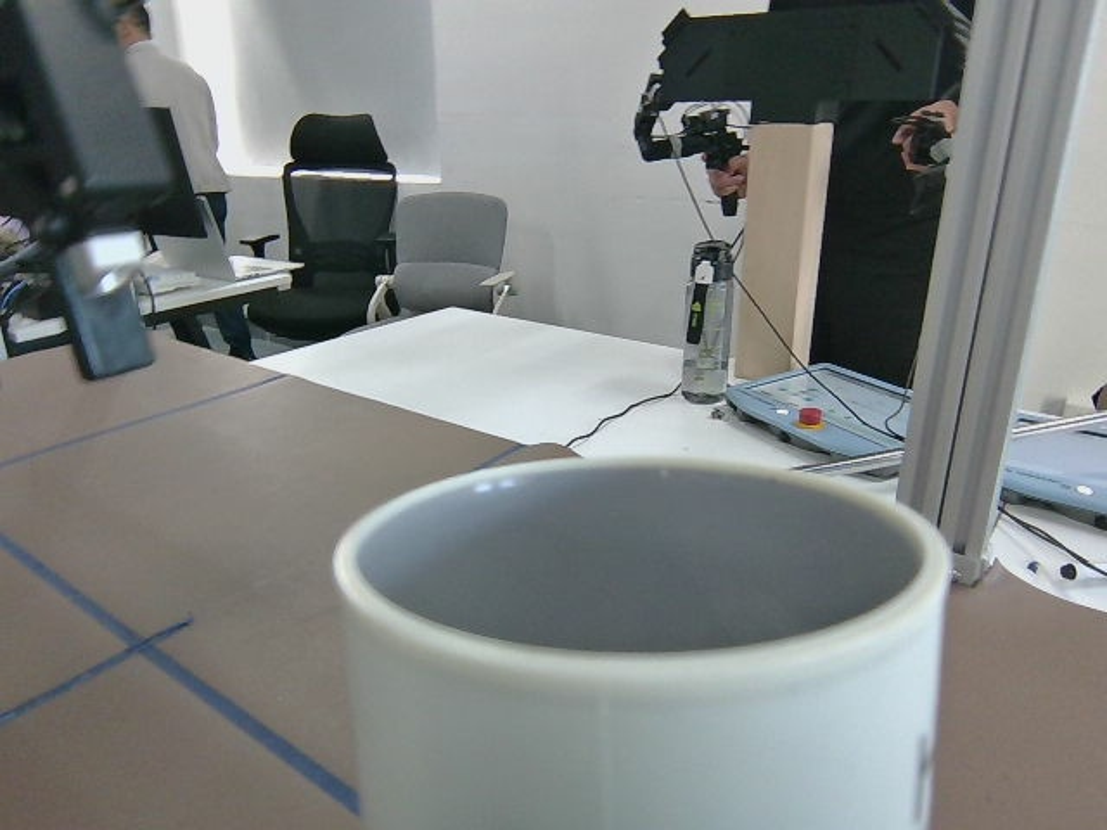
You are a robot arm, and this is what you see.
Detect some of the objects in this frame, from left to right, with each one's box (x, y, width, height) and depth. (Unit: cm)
1. white mug: [336, 460, 614, 370]; 13.3 cm
2. gray office chair: [367, 192, 147, 133]; 287.4 cm
3. clear water bottle: [681, 240, 52, 163]; 114.3 cm
4. blue control panel: [726, 363, 381, 166]; 107.2 cm
5. wooden block: [733, 124, 101, 255]; 117.7 cm
6. aluminum profile post: [898, 0, 204, 584]; 44.6 cm

